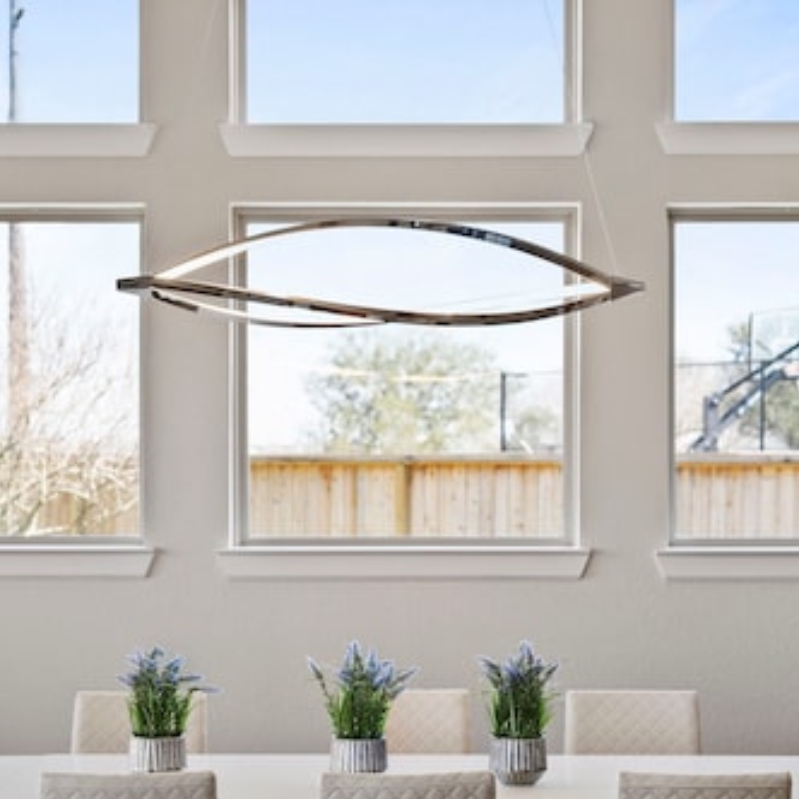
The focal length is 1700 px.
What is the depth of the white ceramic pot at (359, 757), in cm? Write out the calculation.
Opposite edges: (330, 756), (388, 755)
Physical size ~ 13.9 cm
Size in pixels = sqrt((388 - 330)**2 + (756 - 755)**2) = 58 px
Depth = focal length * physical size / size in pixels = 1700 * 13.9 / 58 = 407.4 cm
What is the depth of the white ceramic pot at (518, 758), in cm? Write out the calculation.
Opposite edges: (489, 761), (547, 761)
Physical size ~ 14.2 cm
Size in pixels = 547 - 489 = 58 px
Depth = focal length * physical size / size in pixels = 1700 * 14.2 / 58 = 416.2 cm
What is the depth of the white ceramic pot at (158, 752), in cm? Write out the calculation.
Opposite edges: (128, 754), (187, 754)
Physical size ~ 14.2 cm
Size in pixels = 187 - 128 = 59 px
Depth = focal length * physical size / size in pixels = 1700 * 14.2 / 59 = 409.2 cm
